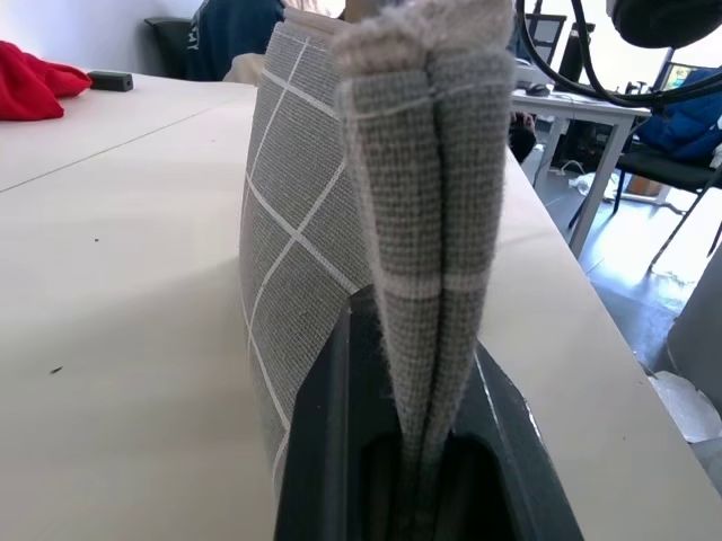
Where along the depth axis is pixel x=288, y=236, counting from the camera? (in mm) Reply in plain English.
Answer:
Approximately 122 millimetres.
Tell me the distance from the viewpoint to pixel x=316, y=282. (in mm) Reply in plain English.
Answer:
Maybe 108 millimetres.
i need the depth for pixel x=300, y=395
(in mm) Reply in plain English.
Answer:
Pixel x=300, y=395 sits about 63 millimetres away.
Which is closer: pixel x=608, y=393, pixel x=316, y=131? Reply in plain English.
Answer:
Pixel x=316, y=131 sits closer.
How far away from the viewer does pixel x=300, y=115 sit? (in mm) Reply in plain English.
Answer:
The depth is 127 millimetres.
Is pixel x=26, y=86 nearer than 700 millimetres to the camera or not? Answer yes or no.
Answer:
yes
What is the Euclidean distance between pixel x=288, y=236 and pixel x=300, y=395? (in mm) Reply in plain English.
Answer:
It comes to 66 millimetres.
